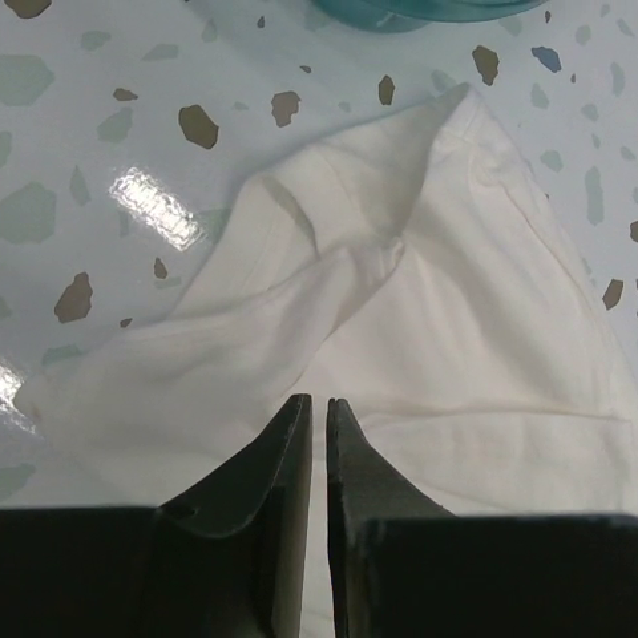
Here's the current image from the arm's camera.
<question>Figure out the distance from the fingertips to the white cloth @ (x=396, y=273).</question>
<answer>10.1 cm</answer>
